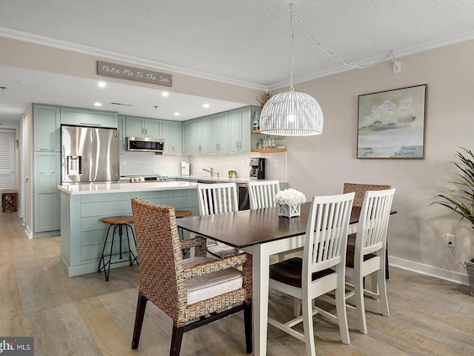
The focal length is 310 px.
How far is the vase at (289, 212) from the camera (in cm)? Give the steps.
Opposite edges: (278, 211), (300, 211)
Actual span ≈ 18.4 cm
Span in the image = 300 - 278 = 22 px
Depth = focal length * actual span / span in the image = 310 * 18.4 / 22 = 259.3 cm
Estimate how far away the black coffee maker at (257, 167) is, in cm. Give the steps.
Opposite edges: (257, 157), (257, 179)
Actual span ≈ 37.8 cm
Span in the image = 179 - 157 = 22 px
Depth = focal length * actual span / span in the image = 310 * 37.8 / 22 = 532.6 cm
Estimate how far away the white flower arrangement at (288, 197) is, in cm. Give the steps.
Opposite edges: (274, 196), (306, 198)
Actual span ≈ 25.5 cm
Span in the image = sqrt((306 - 274)^2 + (198 - 196)^2) = 32 px
Depth = focal length * actual span / span in the image = 310 * 25.5 / 32 = 247.0 cm
